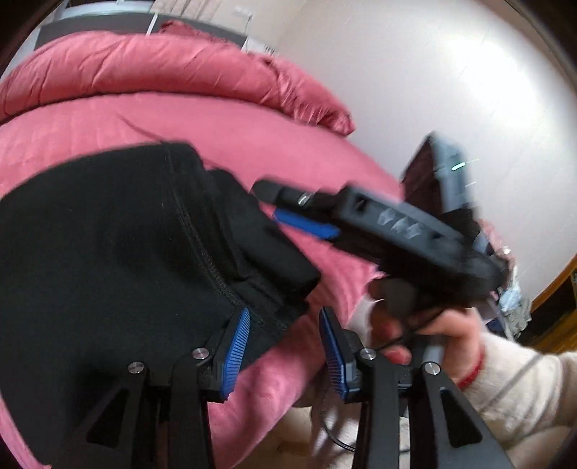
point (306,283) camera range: 201 mm.
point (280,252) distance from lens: 212 mm.
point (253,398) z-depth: 161 mm.
